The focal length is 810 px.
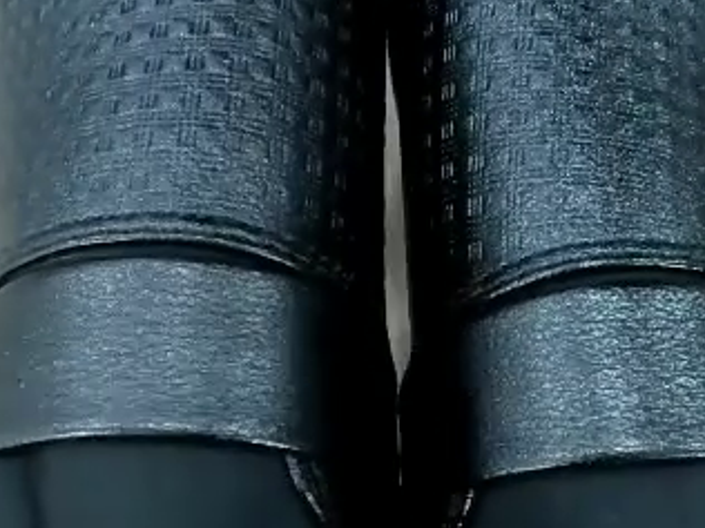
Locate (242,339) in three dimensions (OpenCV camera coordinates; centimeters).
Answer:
(-1.3, 0.9, 9.7)

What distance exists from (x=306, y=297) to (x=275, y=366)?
11mm

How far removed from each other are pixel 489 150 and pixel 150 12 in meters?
0.050

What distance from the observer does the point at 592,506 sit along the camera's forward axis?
0.296 feet

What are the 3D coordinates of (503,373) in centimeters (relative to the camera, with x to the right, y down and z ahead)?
(1.9, 1.4, 10.1)

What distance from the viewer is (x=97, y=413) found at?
0.300 ft

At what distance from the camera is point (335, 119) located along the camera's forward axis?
0.112 meters

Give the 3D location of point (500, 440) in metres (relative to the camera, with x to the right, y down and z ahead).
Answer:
(0.019, 0.022, 0.098)

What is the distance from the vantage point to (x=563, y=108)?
0.345 ft

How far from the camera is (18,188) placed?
0.106m

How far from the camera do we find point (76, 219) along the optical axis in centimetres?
10.1

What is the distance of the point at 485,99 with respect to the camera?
110mm

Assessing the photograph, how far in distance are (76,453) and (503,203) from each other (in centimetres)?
6.3

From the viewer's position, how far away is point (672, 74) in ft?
0.343

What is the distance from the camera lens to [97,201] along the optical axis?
0.332 ft

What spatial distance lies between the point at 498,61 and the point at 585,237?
28mm
